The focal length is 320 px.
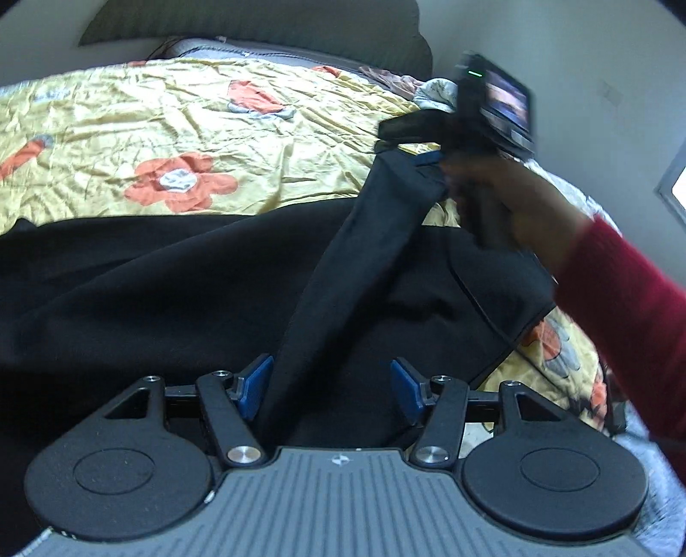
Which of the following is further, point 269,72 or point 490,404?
point 269,72

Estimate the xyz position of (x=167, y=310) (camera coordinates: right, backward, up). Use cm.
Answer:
(-9.2, -15.3, -1.3)

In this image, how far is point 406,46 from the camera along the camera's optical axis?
1.52m

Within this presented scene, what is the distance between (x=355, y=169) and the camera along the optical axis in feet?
1.16

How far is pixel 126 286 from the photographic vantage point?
0.479ft

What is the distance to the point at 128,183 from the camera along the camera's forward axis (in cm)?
21.4

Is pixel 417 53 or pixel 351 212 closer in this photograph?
pixel 351 212

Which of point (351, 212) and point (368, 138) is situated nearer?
point (351, 212)

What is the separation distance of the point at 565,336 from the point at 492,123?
23.9 cm

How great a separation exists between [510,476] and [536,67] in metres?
2.21

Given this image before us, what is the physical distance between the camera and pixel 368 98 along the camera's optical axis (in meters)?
0.64

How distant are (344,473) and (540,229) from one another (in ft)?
0.75

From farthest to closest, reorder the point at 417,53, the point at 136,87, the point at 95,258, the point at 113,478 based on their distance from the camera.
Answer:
the point at 417,53 → the point at 136,87 → the point at 95,258 → the point at 113,478

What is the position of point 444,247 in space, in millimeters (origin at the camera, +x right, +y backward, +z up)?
(95, -274, 36)

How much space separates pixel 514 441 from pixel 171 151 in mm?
332

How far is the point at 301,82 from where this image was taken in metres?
0.58

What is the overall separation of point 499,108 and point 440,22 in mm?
2122

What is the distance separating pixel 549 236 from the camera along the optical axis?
0.20 m

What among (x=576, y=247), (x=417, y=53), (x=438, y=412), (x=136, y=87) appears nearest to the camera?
(x=438, y=412)

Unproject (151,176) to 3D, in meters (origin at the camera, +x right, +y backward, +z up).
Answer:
(-0.162, -0.229, 0.095)

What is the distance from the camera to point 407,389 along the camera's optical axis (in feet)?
0.35

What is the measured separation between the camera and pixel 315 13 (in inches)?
43.45

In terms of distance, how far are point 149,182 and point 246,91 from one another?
0.33m
